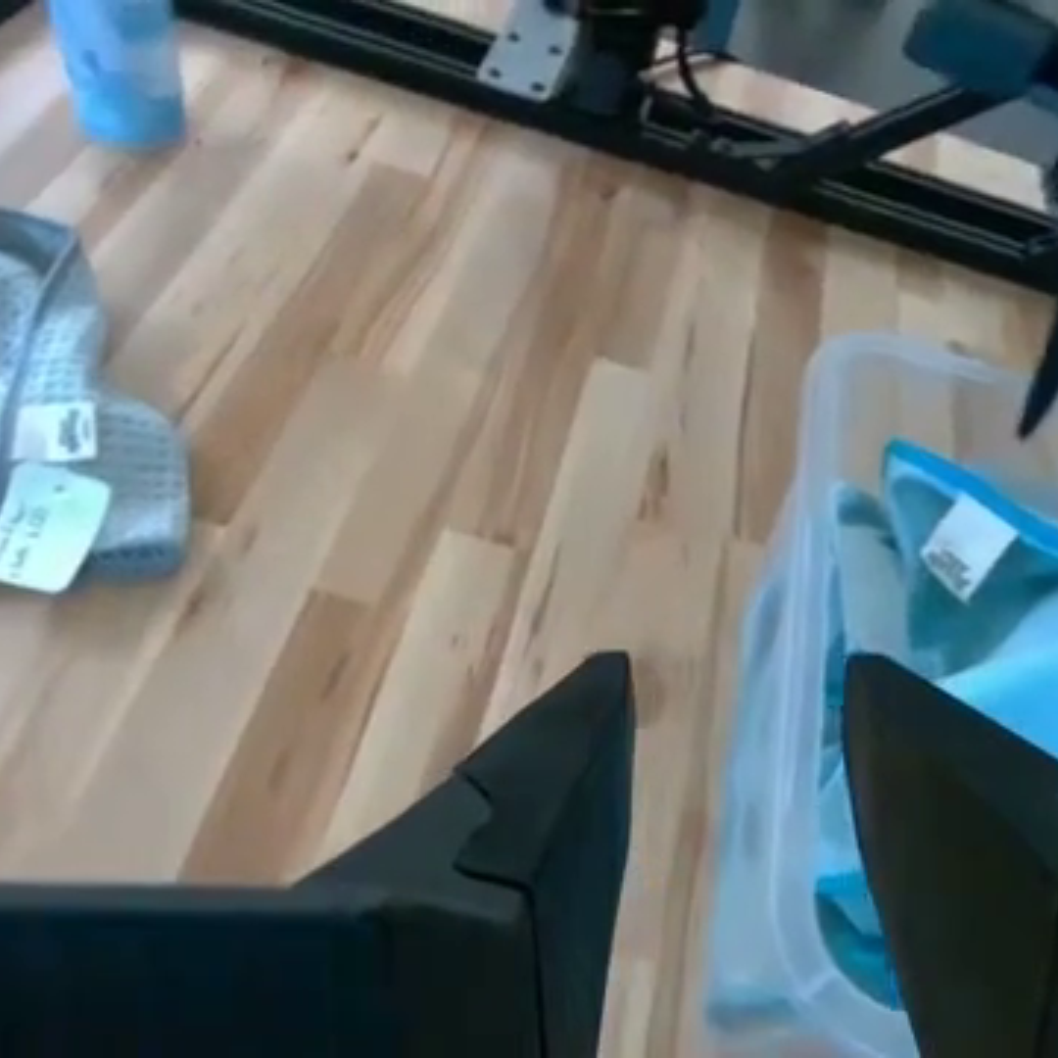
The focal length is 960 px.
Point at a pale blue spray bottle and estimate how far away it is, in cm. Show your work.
Location: (116, 69)
Opposite edges: (70, 78), (178, 67)
Span in pixels = √((178 - 70)² + (78 - 67)²) = 109 px
Physical span ≈ 5.6 cm
Distance from the camera = focal length · physical span / span in pixels = 960 · 5.6 / 109 = 49.3 cm
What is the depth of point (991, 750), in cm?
7.9
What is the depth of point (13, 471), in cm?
38.1
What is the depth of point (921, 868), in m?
0.08
